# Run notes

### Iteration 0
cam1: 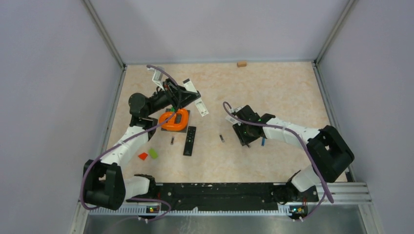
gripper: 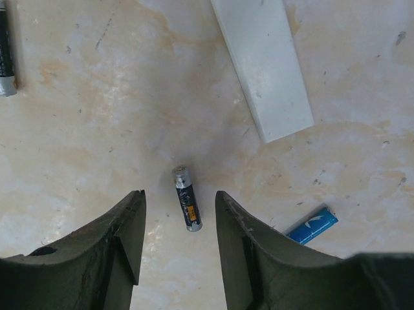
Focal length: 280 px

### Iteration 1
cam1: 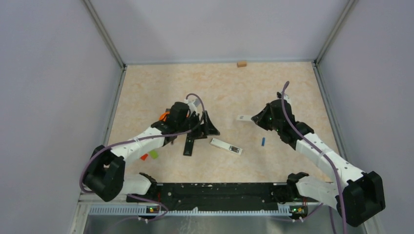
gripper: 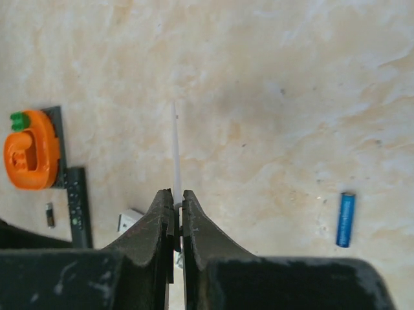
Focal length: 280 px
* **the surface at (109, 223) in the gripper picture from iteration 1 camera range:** 38.1 cm.
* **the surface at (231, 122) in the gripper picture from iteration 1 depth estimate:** 27.7 cm.
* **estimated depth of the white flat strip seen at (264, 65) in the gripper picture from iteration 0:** 13.5 cm.
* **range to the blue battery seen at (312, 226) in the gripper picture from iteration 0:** 17.9 cm.
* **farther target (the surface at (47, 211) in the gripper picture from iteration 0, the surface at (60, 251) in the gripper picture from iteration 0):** The surface at (47, 211) in the gripper picture from iteration 0.
